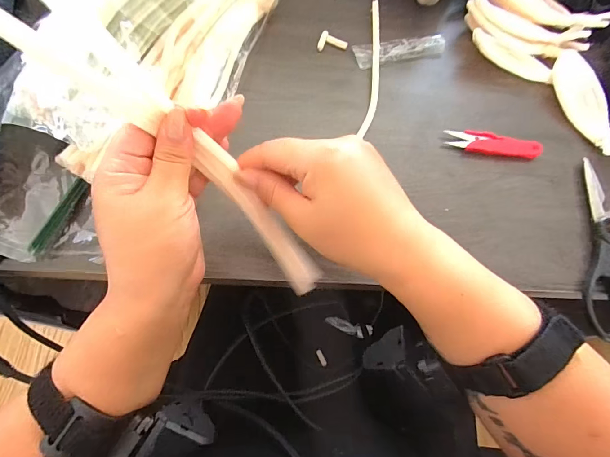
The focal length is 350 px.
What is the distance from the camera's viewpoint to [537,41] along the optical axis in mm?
440

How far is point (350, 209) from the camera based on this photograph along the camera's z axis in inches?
8.06

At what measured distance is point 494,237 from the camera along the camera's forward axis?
350 millimetres

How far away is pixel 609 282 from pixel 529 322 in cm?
19.0

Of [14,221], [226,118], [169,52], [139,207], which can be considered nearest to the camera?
[139,207]

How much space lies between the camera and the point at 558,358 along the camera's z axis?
20.5cm

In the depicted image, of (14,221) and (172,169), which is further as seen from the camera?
(14,221)

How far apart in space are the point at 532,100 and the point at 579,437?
37.0 cm

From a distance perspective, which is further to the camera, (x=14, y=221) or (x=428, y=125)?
(x=428, y=125)

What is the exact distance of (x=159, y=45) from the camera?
1.079 ft

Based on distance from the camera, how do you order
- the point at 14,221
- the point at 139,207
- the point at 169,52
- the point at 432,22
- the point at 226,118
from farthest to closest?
the point at 432,22 → the point at 169,52 → the point at 14,221 → the point at 226,118 → the point at 139,207

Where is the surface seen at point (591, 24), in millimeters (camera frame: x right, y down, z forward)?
(346, -248, 423)

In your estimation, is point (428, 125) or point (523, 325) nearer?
point (523, 325)

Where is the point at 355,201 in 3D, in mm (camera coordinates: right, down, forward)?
(30, -16, 205)

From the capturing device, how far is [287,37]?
42.0 centimetres

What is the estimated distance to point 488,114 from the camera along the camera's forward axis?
410 mm

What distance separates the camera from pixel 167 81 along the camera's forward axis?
339mm

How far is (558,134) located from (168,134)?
16.85 inches

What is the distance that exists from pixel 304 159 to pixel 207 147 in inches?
2.67

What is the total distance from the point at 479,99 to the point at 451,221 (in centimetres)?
17.1

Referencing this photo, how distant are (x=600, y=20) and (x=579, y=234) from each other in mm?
273

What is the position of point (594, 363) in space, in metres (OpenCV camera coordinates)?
(0.175, 0.082, 0.211)

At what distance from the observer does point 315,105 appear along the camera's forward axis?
39.4 centimetres
